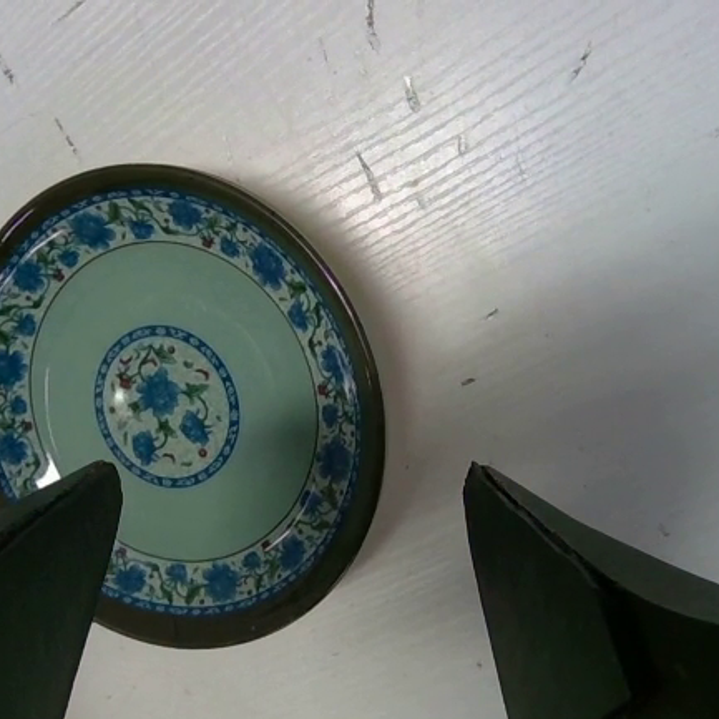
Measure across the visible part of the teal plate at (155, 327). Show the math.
Actual span ≈ 14.8 cm
Opposite edges: (6, 225), (339, 574)
Span in pixels = √((339 − 6)² + (574 − 225)²) = 482 px
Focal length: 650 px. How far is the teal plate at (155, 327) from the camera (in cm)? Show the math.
Distance from the camera = focal length × actual span / span in pixels = 650 × 14.8 / 482 = 20.0 cm
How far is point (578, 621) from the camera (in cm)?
8.7
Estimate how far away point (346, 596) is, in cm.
22.8
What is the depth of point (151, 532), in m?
0.223
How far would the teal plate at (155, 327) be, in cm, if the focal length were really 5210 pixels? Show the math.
Distance from the camera = focal length × actual span / span in pixels = 5210 × 14.8 / 482 = 160.0 cm
